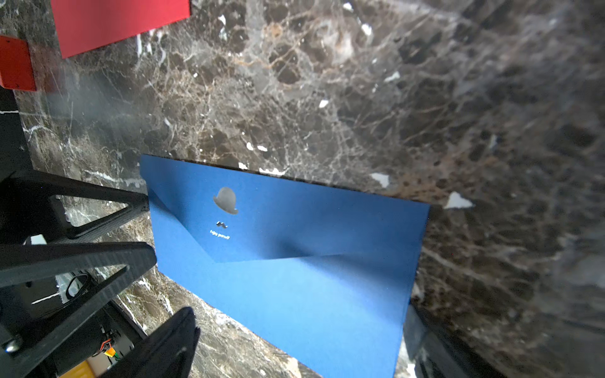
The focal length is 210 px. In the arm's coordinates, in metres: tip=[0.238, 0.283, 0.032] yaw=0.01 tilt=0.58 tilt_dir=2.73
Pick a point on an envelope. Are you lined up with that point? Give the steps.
Envelope: at (295, 261)
Where the gripper would land: (323, 284)
Offset right in the image ≈ -0.019 m
Offset up in the image ≈ 0.007 m
Image right, in the arm's axes = (cos(yaw), sin(yaw)) = (cos(0.01), sin(0.01)) = (1.000, 0.010)
Image up, in the arm's axes = (-sin(yaw), cos(yaw)) = (-0.010, 1.000)
Move = offset right · image right + offset up · image up = -0.019 · (1.000, 0.010) + 0.007 · (-0.010, 1.000) = (-0.019, 0.007) m
New position = tip + move = (0.238, 0.283) + (-0.019, 0.007) = (0.219, 0.290) m
Distance to move = √((-0.019)² + 0.007²) = 0.02025 m
Lined up (within 0.02 m)? 0.02025 ≥ 0.02, so no
